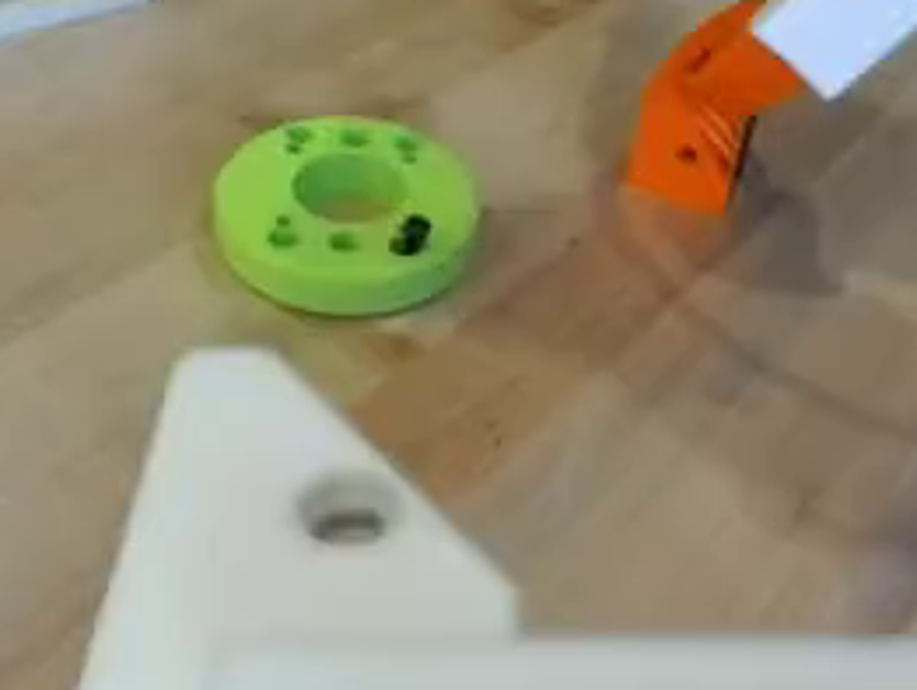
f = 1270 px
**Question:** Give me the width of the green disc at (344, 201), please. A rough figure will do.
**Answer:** Approximately 9 centimeters

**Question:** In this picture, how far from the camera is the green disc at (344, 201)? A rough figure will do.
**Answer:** Approximately 45 centimeters

